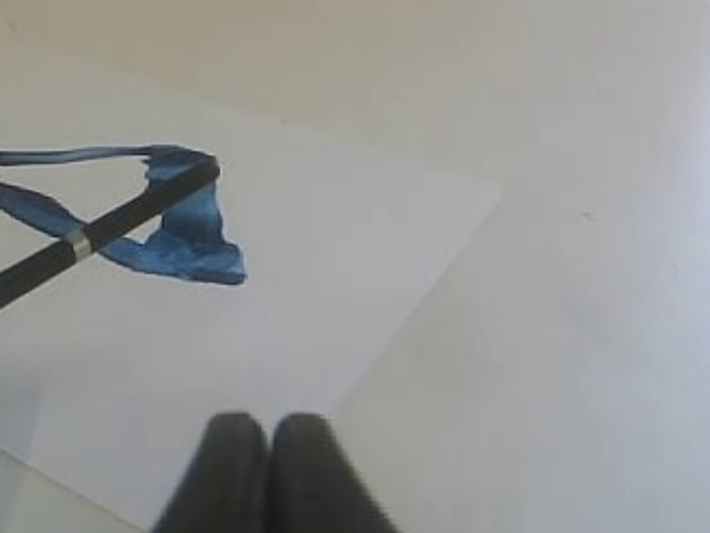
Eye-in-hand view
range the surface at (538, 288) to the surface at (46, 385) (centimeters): 18.3
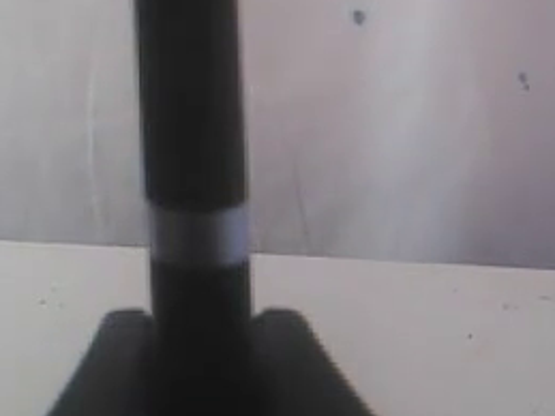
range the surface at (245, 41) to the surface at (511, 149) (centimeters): 21.3
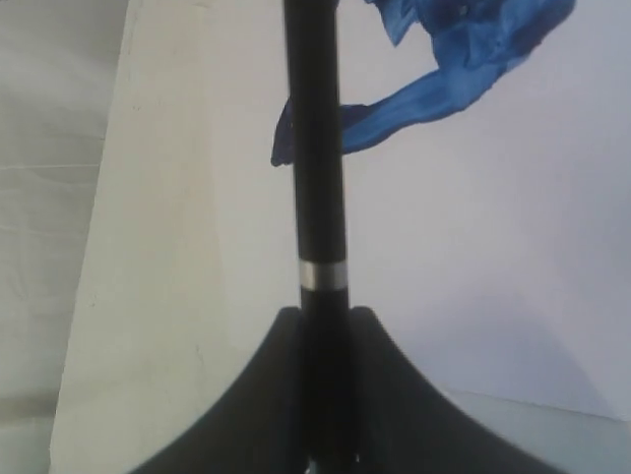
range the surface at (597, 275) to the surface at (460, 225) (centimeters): 4.4
